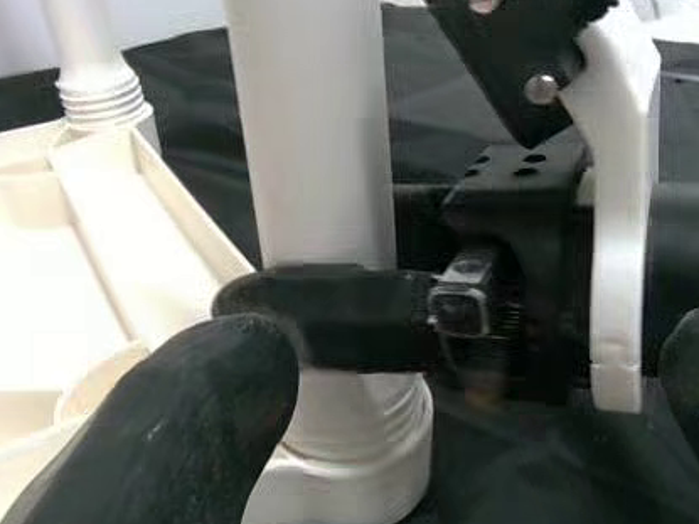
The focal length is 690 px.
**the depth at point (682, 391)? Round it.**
0.09 m

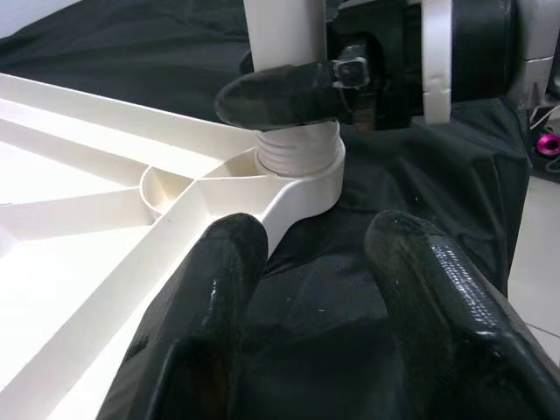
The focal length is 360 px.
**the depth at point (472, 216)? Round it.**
0.22 m

